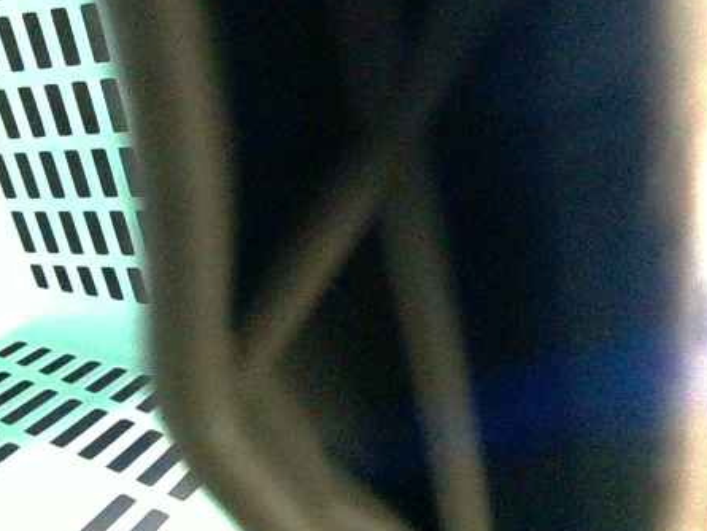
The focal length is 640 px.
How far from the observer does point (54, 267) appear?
304 millimetres

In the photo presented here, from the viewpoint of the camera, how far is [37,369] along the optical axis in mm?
289

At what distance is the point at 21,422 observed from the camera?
0.848 feet

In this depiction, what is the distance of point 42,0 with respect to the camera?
255 millimetres

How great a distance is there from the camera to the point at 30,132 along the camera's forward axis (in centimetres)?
28.2
